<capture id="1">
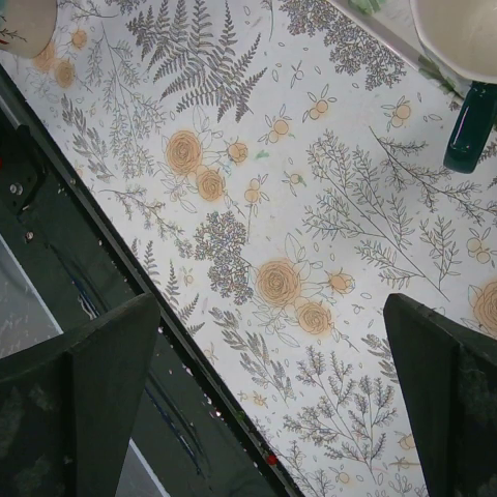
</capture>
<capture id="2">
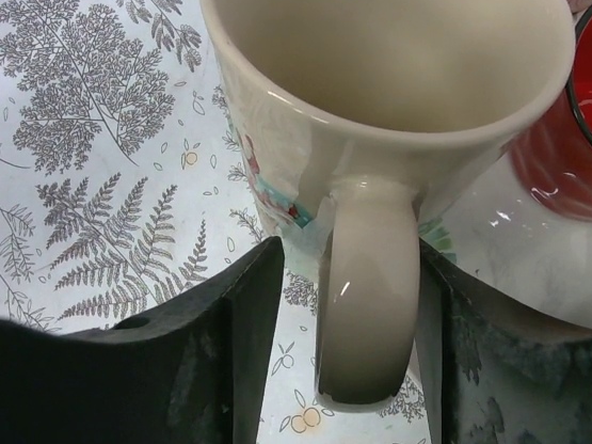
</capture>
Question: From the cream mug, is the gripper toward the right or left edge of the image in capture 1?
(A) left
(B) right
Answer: A

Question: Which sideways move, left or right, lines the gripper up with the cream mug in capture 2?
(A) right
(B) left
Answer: A

